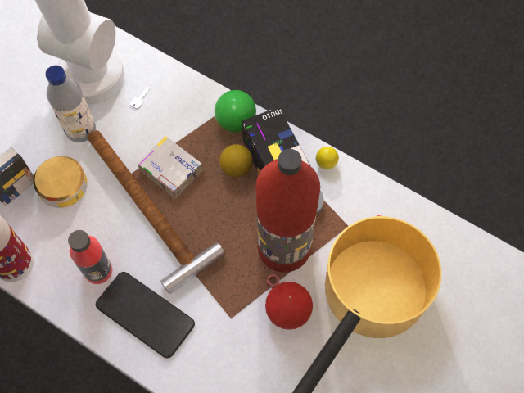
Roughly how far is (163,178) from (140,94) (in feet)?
0.644

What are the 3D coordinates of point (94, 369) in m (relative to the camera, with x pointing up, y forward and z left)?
(-0.465, 1.939, 0.449)

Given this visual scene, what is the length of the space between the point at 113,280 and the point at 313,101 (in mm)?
1273

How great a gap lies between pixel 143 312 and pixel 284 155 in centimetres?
39.2

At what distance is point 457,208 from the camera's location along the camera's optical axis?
213.4 centimetres

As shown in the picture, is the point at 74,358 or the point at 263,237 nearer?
the point at 263,237

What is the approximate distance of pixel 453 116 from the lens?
226.6cm

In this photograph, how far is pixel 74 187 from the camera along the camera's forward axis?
120.6 cm

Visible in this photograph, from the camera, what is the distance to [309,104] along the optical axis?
228.7cm

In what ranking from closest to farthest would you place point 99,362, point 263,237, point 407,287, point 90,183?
point 263,237, point 407,287, point 90,183, point 99,362

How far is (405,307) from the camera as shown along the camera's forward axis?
1.149 meters

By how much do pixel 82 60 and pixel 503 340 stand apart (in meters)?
0.815

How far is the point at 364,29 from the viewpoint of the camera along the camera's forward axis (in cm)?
241.0

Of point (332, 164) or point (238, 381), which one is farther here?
point (332, 164)

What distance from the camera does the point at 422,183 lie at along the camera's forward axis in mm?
2168

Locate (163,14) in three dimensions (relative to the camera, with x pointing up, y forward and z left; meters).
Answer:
(0.615, 2.440, 0.333)

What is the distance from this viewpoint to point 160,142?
1.247 m
